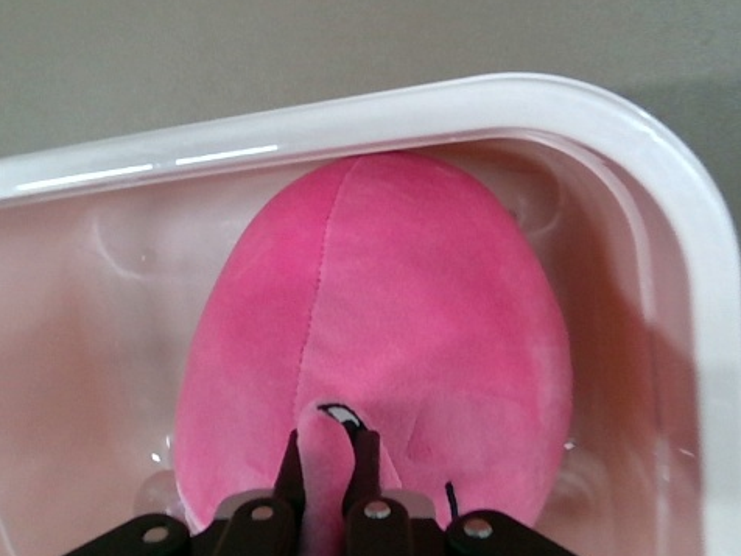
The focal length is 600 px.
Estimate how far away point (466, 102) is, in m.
0.15
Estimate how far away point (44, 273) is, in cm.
32.5
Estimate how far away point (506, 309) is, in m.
0.20
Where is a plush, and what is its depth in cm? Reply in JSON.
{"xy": [382, 299], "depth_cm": 18.3}
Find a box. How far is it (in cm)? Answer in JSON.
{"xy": [44, 281], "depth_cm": 32.6}
